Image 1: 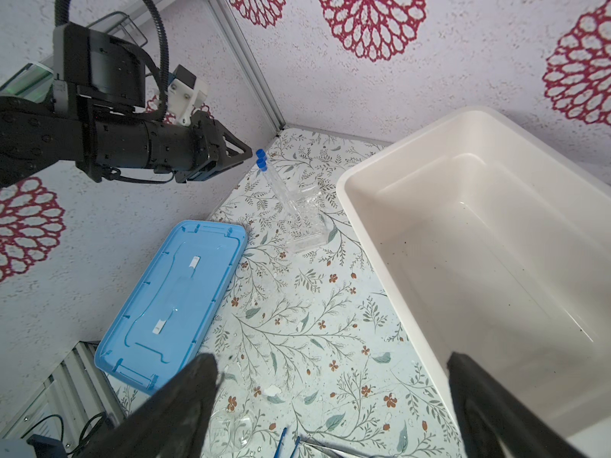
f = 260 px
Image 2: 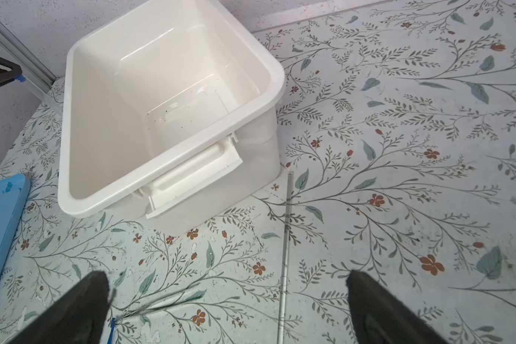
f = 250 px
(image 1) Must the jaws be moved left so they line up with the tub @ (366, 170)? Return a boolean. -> false
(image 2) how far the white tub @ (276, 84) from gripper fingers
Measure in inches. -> Looks like 6.5 in.
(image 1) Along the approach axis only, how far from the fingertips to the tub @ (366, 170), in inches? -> 11.5 in or so.
